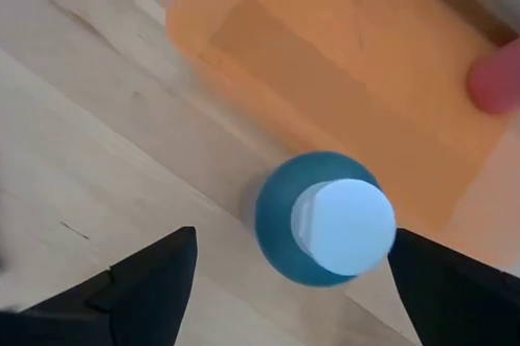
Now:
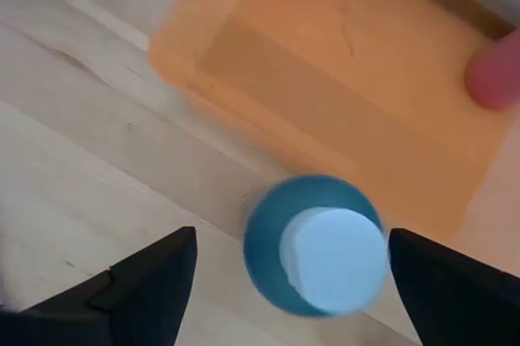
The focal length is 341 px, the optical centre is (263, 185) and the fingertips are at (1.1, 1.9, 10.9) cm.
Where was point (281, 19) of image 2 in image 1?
[296, 3]
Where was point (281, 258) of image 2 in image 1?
[292, 228]
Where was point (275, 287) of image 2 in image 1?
[285, 256]
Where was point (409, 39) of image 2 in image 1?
[417, 37]
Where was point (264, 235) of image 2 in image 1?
[272, 209]
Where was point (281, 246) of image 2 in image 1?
[292, 218]
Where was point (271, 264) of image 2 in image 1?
[281, 236]
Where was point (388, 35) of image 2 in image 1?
[398, 31]
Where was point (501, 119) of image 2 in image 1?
[497, 123]
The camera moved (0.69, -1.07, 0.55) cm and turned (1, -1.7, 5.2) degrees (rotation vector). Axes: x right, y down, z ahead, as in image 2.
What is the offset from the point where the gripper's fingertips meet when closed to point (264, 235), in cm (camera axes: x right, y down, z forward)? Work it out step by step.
Same point in image 1: (272, 209)
Lens distortion: small
Without the rotation = (272, 209) rotated by (-1, 1.7, -5.2) degrees = (285, 214)
Parallax in x = 285 - 264 = 21 px
Pixels from centre = 285 - 263 = 22 px
Depth = (focal length × move right - pixels from centre × move ahead) / parallax = (341 × 0.69 - 22 × 0.55) / 21 = (235.29 - 12.1) / 21 = 223.19 / 21 = 10.6 cm
Right of the camera = (x - centre x) × depth / focal length = (264 - 263) × 10.6 / 341 = 0.0 cm
Down from the camera = (y - centre y) × depth / focal length = (235 - 185) × 10.6 / 341 = 1.6 cm
From the fingertips = (right, down, depth) - fingertips = (0.0, 1.6, 10.6) - (1.1, 1.9, 10.9) = (-1.1, -0.3, -0.3) cm
Would the fingertips close on that exact spot? yes
